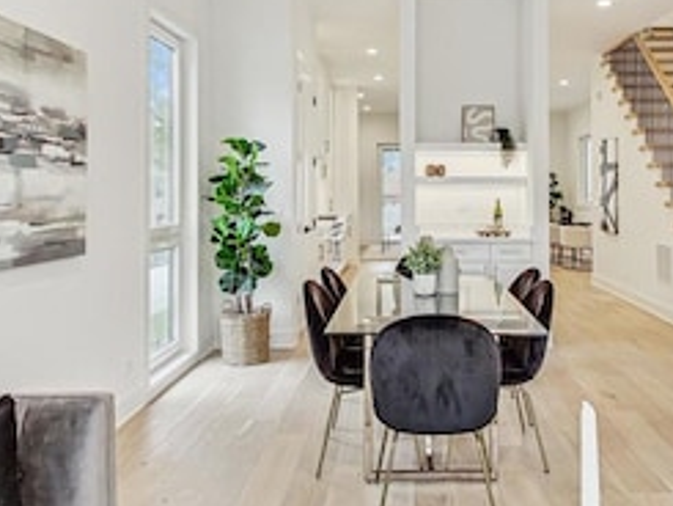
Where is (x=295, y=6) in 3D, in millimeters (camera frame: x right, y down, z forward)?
(-316, -2106, 5914)

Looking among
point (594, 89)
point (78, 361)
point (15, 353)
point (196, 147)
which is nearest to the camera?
point (15, 353)

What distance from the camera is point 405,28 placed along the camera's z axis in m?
5.73

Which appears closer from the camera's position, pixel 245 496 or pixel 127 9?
pixel 245 496

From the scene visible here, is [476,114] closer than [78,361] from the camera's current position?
No

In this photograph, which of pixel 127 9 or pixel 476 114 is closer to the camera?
pixel 127 9

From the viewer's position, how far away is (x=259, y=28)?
5783mm

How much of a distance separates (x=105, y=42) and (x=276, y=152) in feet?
7.27

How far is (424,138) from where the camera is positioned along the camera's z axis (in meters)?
6.49

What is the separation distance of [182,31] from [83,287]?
227 cm

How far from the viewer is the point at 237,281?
18.2ft

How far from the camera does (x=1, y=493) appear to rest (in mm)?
1887

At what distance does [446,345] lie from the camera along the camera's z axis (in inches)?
105

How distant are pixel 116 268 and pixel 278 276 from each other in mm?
2044

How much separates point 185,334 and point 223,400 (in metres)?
1.03

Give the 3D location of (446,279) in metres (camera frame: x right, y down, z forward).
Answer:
(0.57, 0.12, 3.50)

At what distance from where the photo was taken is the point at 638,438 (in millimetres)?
3685

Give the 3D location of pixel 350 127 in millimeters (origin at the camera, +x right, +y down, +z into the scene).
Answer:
(319, -2283, 12531)

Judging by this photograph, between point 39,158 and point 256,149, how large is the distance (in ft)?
8.40

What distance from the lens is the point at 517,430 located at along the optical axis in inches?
155

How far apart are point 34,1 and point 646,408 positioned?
12.8ft

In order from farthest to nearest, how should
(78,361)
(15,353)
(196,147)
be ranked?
(196,147) > (78,361) > (15,353)

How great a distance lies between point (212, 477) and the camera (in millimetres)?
3485
